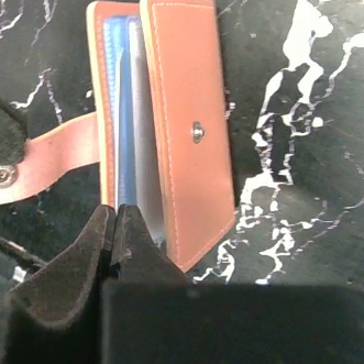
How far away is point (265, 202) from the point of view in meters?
0.25

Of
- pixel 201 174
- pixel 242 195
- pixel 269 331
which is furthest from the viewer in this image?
pixel 242 195

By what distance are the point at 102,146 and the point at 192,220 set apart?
0.05 metres

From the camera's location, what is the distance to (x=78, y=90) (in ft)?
0.86

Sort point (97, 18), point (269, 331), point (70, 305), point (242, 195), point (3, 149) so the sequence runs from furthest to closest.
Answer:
point (242, 195) > point (97, 18) > point (3, 149) > point (70, 305) > point (269, 331)

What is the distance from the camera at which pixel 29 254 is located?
0.997ft

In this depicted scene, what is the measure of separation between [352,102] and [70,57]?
5.78 inches

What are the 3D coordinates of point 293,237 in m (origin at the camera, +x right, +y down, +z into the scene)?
(0.055, 0.028, 0.249)

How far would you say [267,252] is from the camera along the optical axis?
0.25 m

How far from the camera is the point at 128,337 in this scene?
3.2cm

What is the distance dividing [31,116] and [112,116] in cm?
12.1

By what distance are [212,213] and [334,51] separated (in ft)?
0.30

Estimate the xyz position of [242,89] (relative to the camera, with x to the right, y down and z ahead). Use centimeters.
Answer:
(2.9, -4.6, 23.6)

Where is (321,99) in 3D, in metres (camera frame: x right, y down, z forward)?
(0.064, -0.039, 0.227)

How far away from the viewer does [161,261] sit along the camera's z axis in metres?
0.10

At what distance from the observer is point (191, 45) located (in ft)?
0.64

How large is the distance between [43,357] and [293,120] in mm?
203

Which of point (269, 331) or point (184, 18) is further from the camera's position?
point (184, 18)

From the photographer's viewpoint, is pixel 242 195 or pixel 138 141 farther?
pixel 242 195

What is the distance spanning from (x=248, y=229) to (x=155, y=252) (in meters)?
0.16

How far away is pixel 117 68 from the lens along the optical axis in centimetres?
17.1

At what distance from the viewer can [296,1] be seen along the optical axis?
0.716 feet
